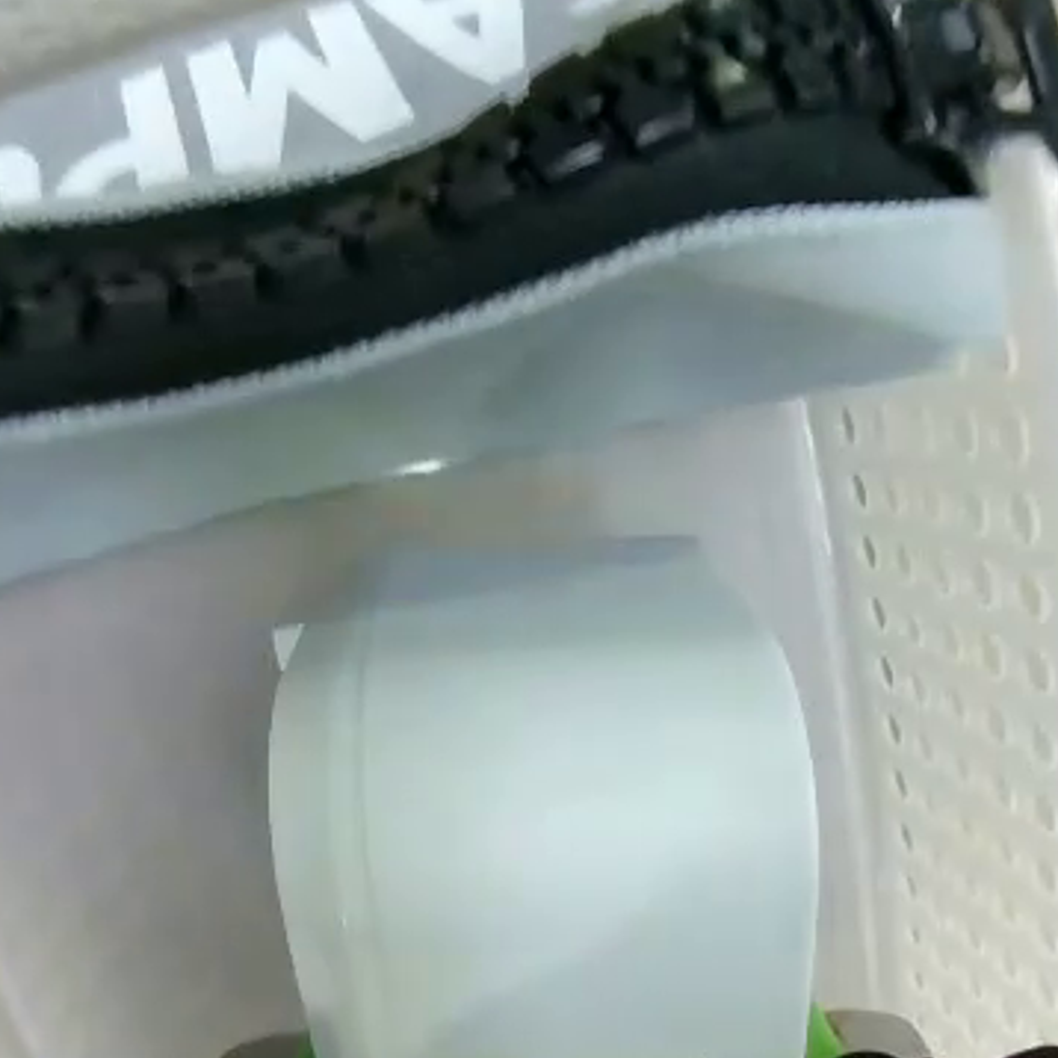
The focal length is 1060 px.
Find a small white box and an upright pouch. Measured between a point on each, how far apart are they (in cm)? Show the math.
Small white box: at (551, 802), depth ≈ 8.5 cm
Upright pouch: at (273, 359), depth ≈ 8.4 cm
Offset in the image plane ≈ 4.3 cm
Depth offset = 8.5 - 8.4 = 0.1 cm
Total distance = √(offset in the image plane² + depth offset²) = √(4.3² + 0.1²) = 4.3 cm
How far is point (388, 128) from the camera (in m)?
0.130
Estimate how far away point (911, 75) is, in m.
0.086
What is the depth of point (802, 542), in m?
0.204
